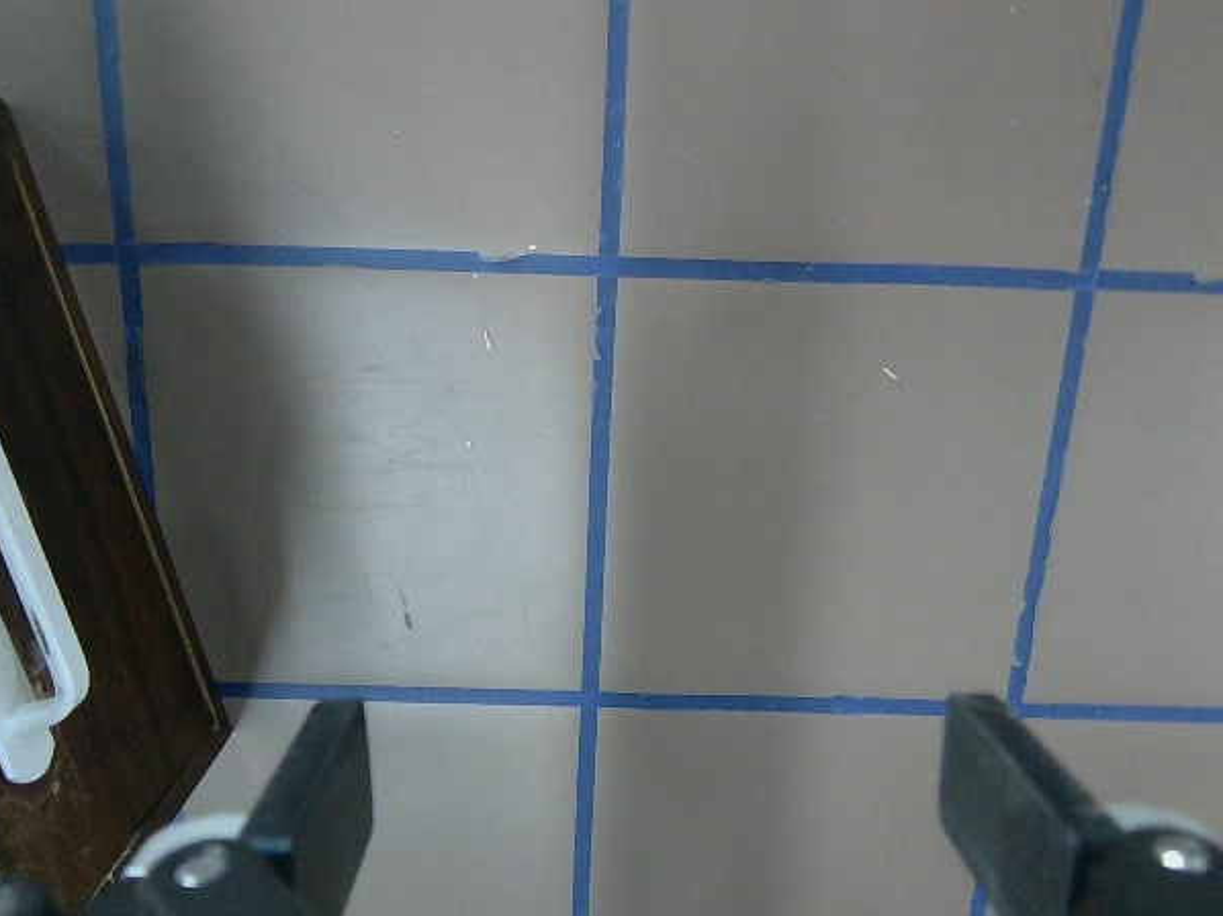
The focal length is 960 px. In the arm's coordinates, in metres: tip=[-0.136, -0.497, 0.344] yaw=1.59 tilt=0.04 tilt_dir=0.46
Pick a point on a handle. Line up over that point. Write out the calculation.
Handle: pixel (17, 720)
Going straight down, the gripper lands at: (611, 403)
Offset right in the picture ≈ -0.225 m
Offset up in the picture ≈ -0.089 m
Picture right, in the arm's axes = (cos(yaw), sin(yaw)) = (cos(1.59), sin(1.59)) = (-0.019, 1.000)
Picture up, in the arm's axes = (-sin(yaw), cos(yaw)) = (-1.000, -0.019)
Move = offset right × picture right + offset up × picture up = -0.225 × (-0.019, 1.000) + (-0.089) × (-1.000, -0.019) = (0.093, -0.223) m
Target = tip + move = (-0.136, -0.497) + (0.093, -0.223) = (-0.043, -0.720) m
Distance to move = √(0.093² + (-0.223)²) = 0.242 m
Already lined up (within 0.02 m)? 0.242 ≥ 0.02, so no
